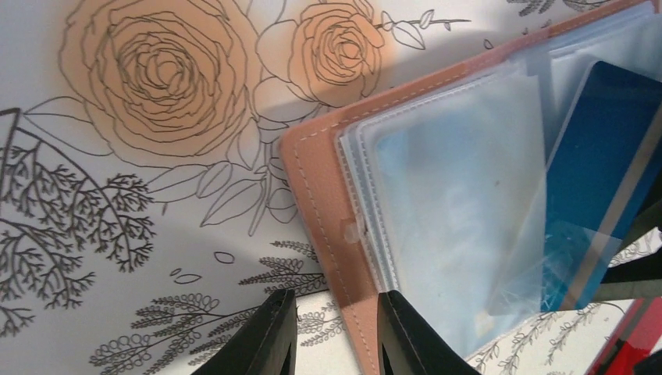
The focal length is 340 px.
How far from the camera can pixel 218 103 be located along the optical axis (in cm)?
7.9

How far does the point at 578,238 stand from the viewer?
130 millimetres

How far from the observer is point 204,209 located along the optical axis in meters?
0.083

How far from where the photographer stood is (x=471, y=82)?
0.331 ft

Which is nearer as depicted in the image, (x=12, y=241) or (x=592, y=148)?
(x=12, y=241)

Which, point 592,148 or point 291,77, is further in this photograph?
point 592,148

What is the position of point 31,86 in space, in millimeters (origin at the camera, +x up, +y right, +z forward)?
(19, -59, 65)

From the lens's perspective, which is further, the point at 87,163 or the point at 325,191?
the point at 325,191

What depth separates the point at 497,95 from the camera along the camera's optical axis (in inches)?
4.17

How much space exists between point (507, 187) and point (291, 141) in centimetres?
7.8

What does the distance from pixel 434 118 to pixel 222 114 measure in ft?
0.189

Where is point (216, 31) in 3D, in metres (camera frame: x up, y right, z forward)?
(0.035, -0.026, 0.076)

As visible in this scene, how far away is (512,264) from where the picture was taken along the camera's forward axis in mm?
126

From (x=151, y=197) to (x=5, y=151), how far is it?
2.7cm

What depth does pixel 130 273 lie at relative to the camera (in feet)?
0.262

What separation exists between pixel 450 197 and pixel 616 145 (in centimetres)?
6.7

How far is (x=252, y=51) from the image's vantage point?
0.261ft
